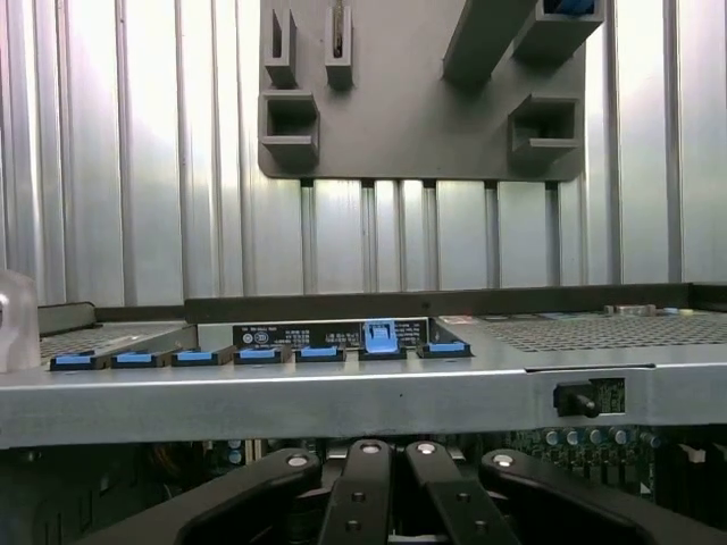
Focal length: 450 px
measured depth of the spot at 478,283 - 290 millimeters.
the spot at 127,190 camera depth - 294 millimeters.
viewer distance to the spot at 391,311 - 277 millimeters.
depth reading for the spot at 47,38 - 296 millimeters.
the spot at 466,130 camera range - 289 millimeters.
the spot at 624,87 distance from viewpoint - 291 millimeters.
